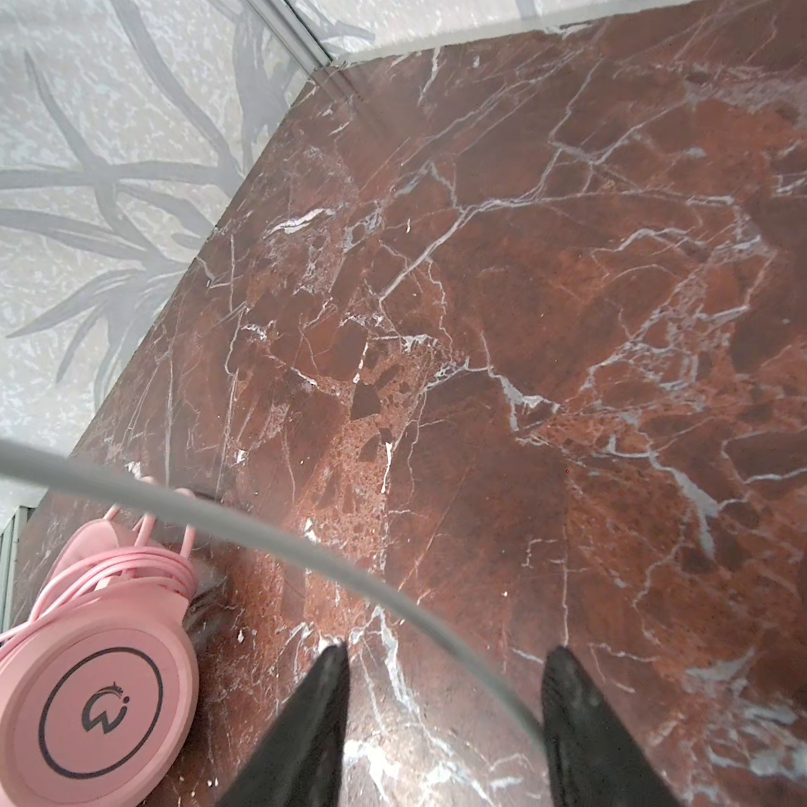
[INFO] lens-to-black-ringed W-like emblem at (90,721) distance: 22.3 cm
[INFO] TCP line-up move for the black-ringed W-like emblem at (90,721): 16.9 cm to the left, 14.2 cm down
